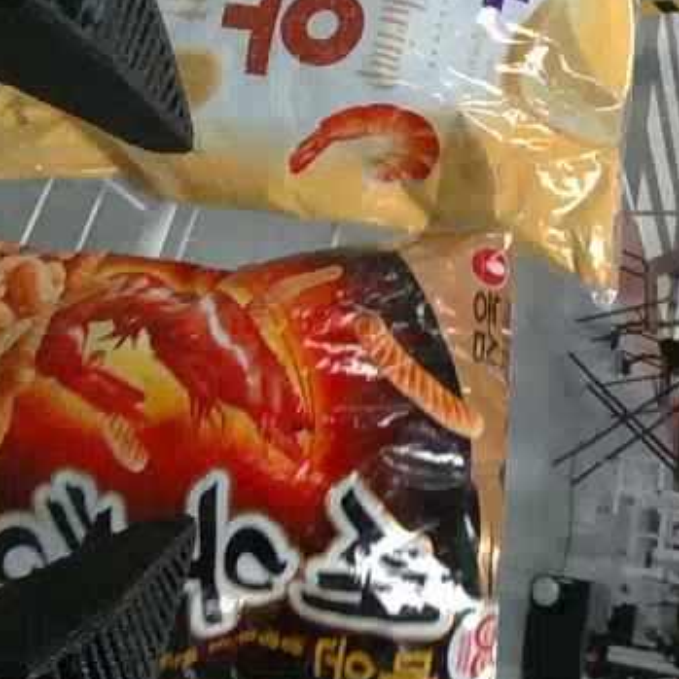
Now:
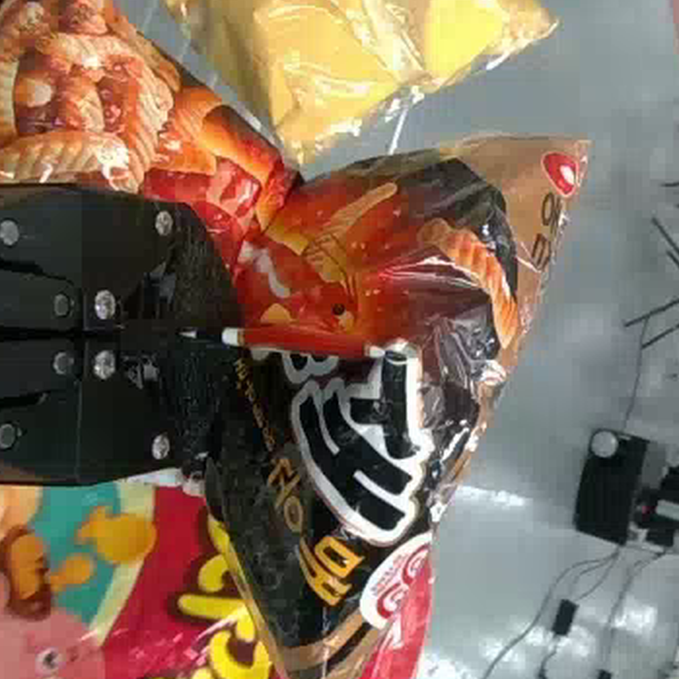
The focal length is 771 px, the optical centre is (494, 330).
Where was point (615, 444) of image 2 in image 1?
[557, 590]
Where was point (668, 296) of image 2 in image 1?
[592, 430]
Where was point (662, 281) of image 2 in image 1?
[585, 416]
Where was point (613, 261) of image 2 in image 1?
[535, 399]
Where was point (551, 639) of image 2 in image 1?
out of view
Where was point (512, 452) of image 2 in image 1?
hidden
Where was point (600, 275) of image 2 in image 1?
[523, 414]
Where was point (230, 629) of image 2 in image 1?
out of view
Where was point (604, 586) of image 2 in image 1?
out of view
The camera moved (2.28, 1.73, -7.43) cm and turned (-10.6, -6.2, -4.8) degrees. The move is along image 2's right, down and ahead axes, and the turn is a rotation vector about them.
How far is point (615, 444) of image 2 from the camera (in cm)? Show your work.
Same point in image 1: (557, 590)
Lens distortion: small
Corrected for the turn = (557, 590) rotated by (10.6, 6.2, 4.8) degrees = (622, 449)
Shift in x = 622 - 615 = 7 px, too small to triangulate
Depth ≈ 398.6 cm
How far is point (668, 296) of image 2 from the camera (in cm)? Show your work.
Same point in image 1: (592, 430)
Lens distortion: small
Corrected for the turn = (592, 430) rotated by (10.6, 6.2, 4.8) degrees = (674, 299)
Shift in x = 674 - 668 = 6 px, too small to triangulate
Depth ≈ 489.4 cm
